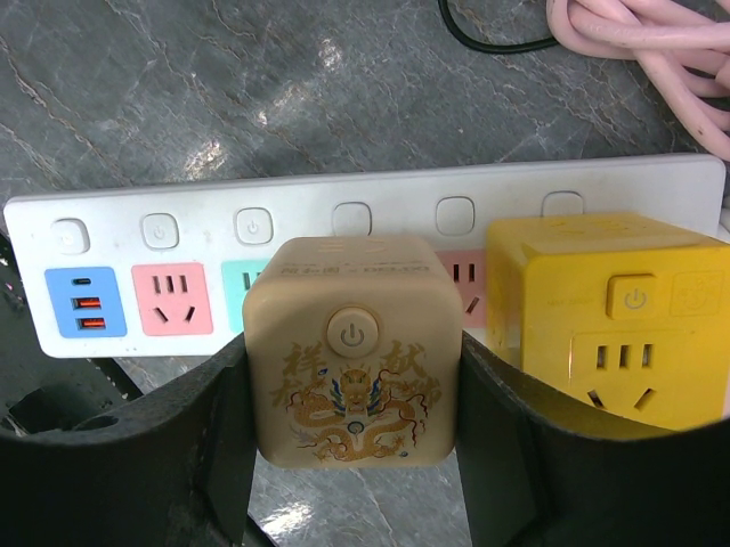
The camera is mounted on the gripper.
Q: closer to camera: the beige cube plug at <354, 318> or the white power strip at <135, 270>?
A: I'd say the beige cube plug.
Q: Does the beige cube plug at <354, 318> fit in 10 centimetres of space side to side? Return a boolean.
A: True
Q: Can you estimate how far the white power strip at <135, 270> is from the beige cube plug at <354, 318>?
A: It comes to 132 millimetres.
